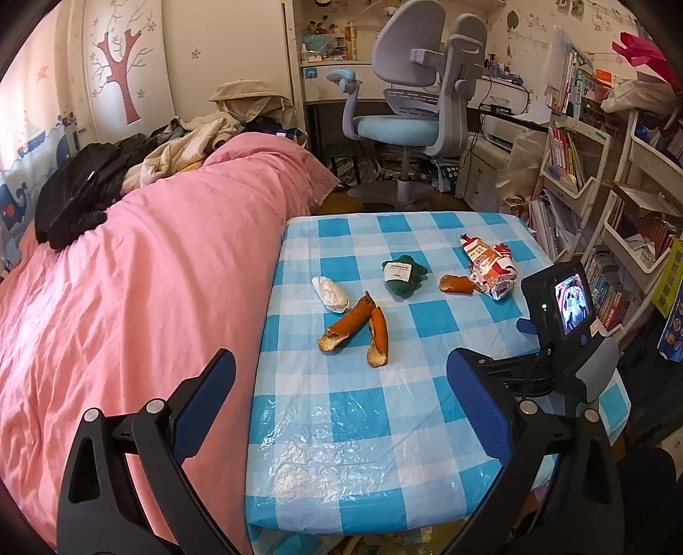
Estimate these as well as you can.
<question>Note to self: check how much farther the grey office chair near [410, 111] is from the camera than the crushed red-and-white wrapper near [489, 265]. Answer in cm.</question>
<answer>Along the optical axis, the grey office chair near [410, 111] is offset behind the crushed red-and-white wrapper near [489, 265] by 30.3cm.</answer>
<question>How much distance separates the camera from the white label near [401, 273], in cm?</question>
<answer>Measured from the camera, the white label near [401, 273] is 35.1cm away.</answer>
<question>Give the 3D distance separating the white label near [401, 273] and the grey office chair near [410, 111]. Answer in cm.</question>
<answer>The 3D distance between the white label near [401, 273] and the grey office chair near [410, 111] comes to 61.1cm.</answer>
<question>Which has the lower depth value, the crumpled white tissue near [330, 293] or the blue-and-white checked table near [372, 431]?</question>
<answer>Depth-wise, of the crumpled white tissue near [330, 293] and the blue-and-white checked table near [372, 431], the nearer is the blue-and-white checked table.</answer>
